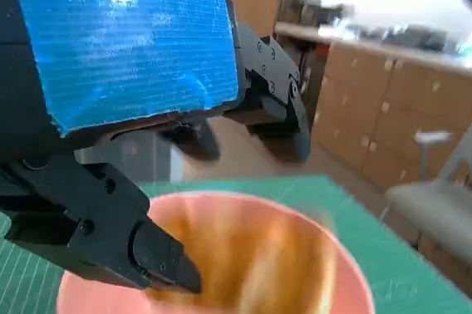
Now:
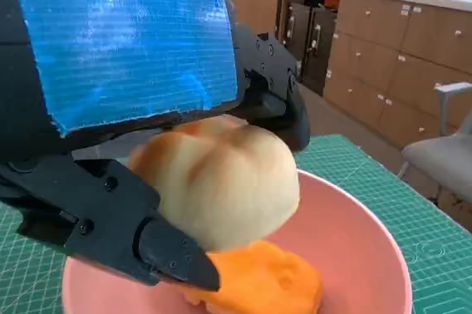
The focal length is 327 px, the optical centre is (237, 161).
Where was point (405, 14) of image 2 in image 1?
[388, 66]
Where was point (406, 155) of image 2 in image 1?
[388, 198]
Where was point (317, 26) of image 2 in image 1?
[308, 71]
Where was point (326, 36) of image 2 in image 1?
[315, 82]
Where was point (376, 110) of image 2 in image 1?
[361, 153]
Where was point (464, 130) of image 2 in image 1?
[442, 177]
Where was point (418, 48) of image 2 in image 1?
[401, 98]
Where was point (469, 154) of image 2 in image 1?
[447, 200]
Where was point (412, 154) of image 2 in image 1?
[394, 197]
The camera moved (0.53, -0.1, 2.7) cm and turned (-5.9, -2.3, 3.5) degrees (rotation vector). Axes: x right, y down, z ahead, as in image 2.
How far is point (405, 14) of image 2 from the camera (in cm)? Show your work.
Match in image 1: (388, 66)
Lens distortion: small
Corrected for the turn = (388, 66) rotated by (5.9, 2.3, -3.5) degrees = (403, 16)
Disparity in x = 403 − 405 = -2 px, too small to triangulate
Depth by eye ≈ 175.5 cm
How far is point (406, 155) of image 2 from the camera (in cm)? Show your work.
Match in image 1: (388, 198)
Lens distortion: small
Corrected for the turn = (388, 198) rotated by (5.9, 2.3, -3.5) degrees = (404, 155)
Disparity in x = 404 − 406 = -2 px, too small to triangulate
Depth by eye ≈ 113.6 cm
